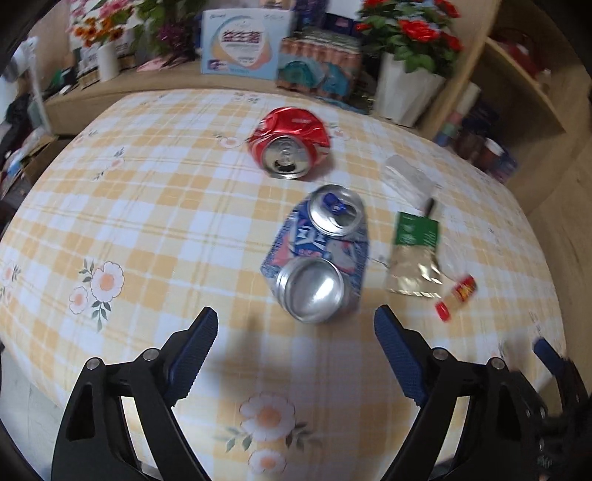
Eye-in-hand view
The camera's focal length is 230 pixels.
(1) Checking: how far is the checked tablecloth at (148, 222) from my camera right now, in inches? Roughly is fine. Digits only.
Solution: 7
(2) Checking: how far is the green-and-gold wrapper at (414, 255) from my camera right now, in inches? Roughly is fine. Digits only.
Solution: 8
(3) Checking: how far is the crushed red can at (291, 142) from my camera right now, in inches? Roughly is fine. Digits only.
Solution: 8
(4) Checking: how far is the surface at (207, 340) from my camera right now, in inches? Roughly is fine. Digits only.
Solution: 4
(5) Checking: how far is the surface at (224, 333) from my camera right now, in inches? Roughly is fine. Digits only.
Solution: 6
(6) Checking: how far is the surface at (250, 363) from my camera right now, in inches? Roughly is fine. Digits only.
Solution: 6
